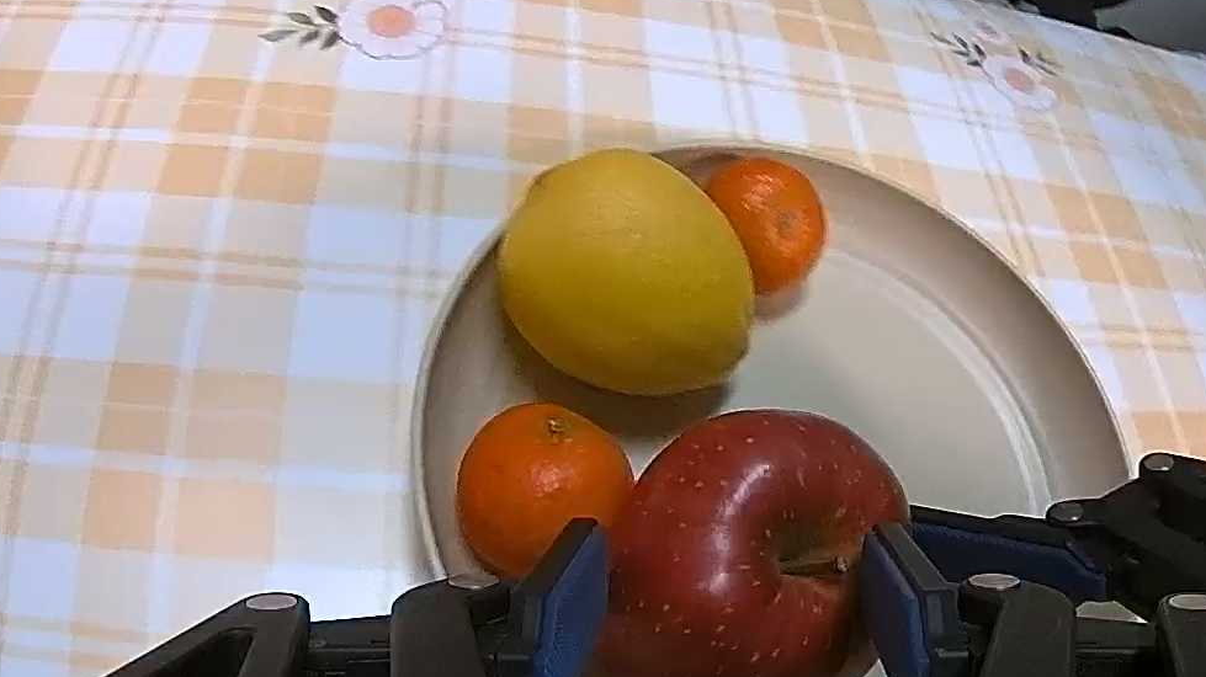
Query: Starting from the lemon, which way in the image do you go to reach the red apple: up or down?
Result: Down
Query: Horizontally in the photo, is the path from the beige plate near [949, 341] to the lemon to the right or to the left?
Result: Left
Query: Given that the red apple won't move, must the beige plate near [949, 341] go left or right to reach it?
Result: Left
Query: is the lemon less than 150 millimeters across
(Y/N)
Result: Y
